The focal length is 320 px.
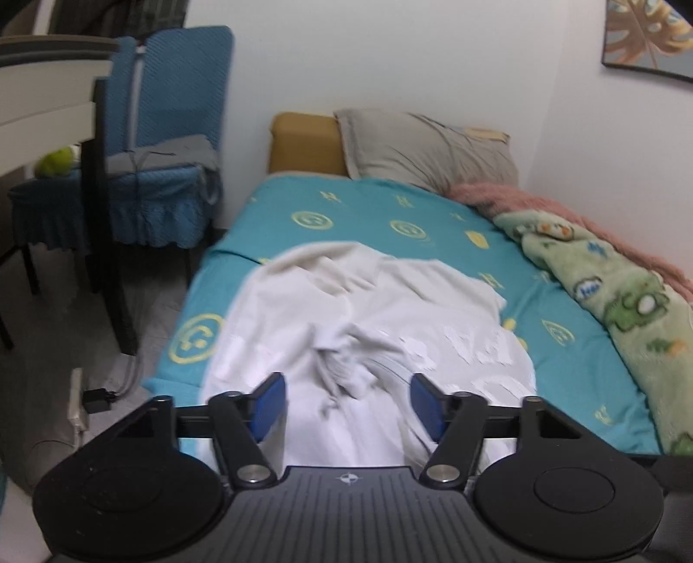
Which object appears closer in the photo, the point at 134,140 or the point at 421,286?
the point at 421,286

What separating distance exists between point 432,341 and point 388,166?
77.3cm

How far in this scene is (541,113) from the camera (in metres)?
1.059

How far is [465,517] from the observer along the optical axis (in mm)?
46

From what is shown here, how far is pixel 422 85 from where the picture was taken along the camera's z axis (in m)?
0.991

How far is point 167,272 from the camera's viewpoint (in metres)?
1.045

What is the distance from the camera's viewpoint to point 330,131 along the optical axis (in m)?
0.959

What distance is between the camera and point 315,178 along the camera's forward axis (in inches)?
33.51

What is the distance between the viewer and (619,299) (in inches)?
19.20

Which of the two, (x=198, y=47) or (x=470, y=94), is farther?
(x=470, y=94)

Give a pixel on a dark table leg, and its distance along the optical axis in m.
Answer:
[104, 217], 0.515 m

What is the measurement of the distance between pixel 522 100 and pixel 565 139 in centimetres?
24.7

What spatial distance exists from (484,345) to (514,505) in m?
0.268

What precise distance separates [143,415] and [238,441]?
0.036 m

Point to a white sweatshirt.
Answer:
[368, 321]

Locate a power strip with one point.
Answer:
(78, 403)

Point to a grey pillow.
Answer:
(425,147)

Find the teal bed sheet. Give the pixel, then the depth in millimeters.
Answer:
[368,208], 729 millimeters

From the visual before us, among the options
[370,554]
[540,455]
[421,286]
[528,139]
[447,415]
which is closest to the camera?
[370,554]

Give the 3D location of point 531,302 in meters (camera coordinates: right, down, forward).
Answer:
(0.334, 0.000, 0.531)

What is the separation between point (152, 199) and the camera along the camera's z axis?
725 mm

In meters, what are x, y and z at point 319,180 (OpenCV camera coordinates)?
(-0.084, -0.337, 0.843)

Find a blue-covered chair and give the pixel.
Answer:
(182,86)
